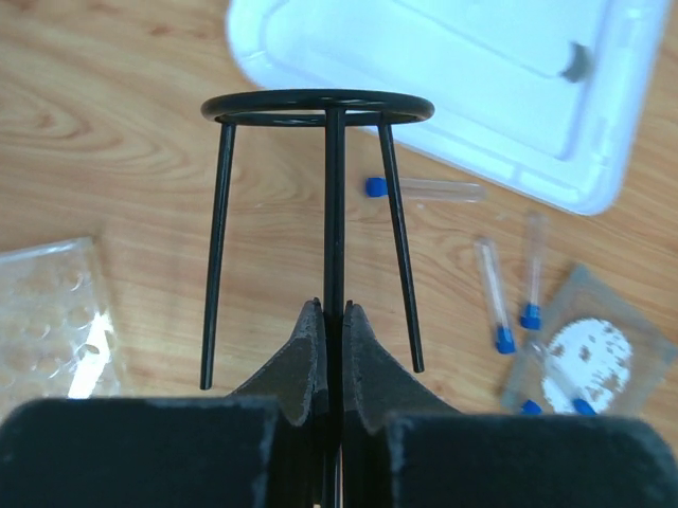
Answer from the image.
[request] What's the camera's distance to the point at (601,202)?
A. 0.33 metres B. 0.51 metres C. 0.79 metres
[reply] A.
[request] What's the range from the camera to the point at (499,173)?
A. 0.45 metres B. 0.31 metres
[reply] B.
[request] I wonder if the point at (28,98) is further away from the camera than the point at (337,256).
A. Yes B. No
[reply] A.
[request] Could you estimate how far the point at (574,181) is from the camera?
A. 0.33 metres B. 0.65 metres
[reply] A.
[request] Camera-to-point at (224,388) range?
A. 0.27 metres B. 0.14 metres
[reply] A.
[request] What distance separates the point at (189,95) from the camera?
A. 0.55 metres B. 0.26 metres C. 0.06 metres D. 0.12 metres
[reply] B.
